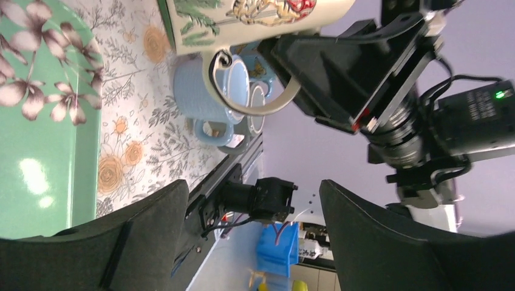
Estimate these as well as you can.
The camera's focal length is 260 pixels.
If the image centre were the origin and the x-axis pointed right, would the green tray near [50, 89]'s x value be negative or positive?
Answer: negative
If a radar at the camera scanned the scene, which of the blue mug near [199, 107] or the cream mug near [209, 25] would give the shorter echo delay?
Answer: the cream mug
A rangefinder aimed at the cream mug near [209, 25] accidentally measured the blue mug near [199, 107] instead. Is the resulting reading for the cream mug near [209, 25] too high or too low?
Answer: too high
